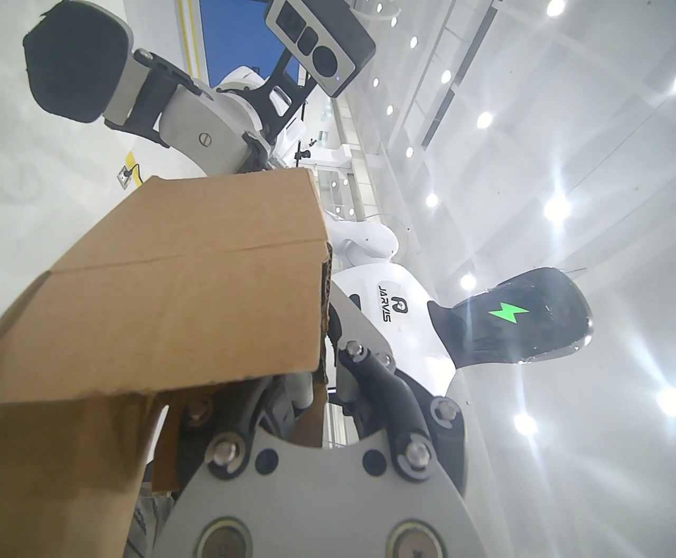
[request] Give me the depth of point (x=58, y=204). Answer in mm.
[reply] ~323 millimetres
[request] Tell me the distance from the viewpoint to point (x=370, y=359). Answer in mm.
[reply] ~86 millimetres
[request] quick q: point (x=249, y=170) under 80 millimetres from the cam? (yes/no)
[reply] no
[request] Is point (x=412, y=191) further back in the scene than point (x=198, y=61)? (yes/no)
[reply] yes
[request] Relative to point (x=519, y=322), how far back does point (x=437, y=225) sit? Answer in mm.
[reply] ~4353 millimetres
